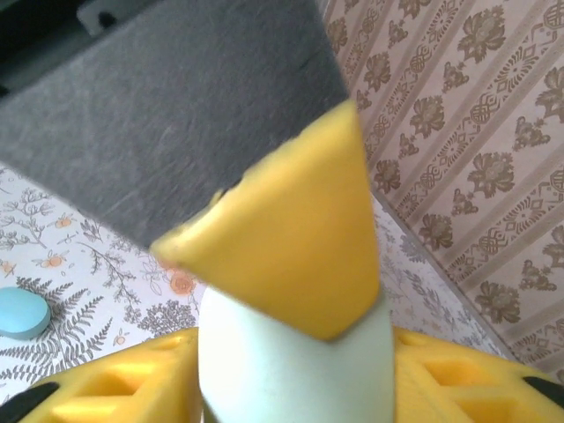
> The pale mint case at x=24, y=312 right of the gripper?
no
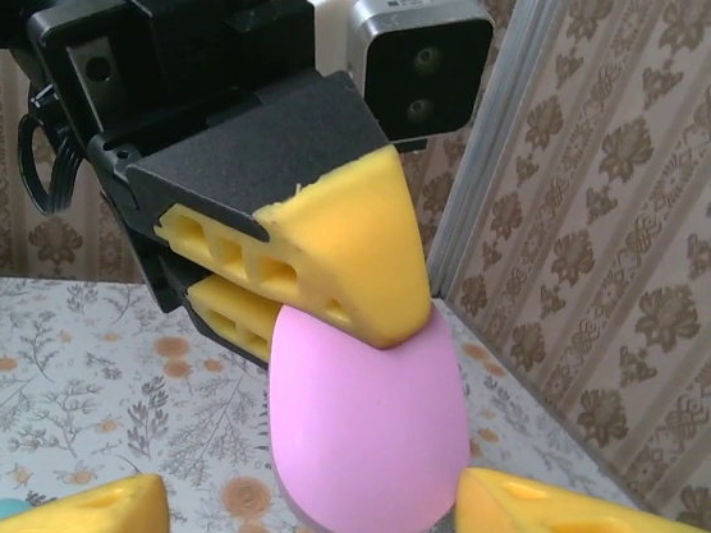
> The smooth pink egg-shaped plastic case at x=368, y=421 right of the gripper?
yes
